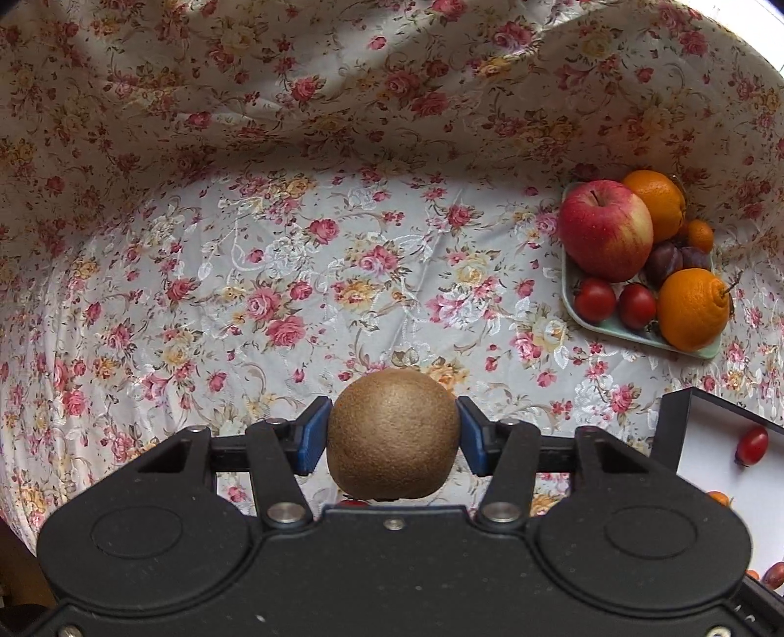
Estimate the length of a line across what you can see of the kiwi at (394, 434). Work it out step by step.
Actual size: about 4.6 cm
Edge pixels: (328, 434), (459, 434)
Apparent size = 459 - 328 = 131 px
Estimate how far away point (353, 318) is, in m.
0.259
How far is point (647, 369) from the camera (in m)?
0.244
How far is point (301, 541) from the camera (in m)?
0.052
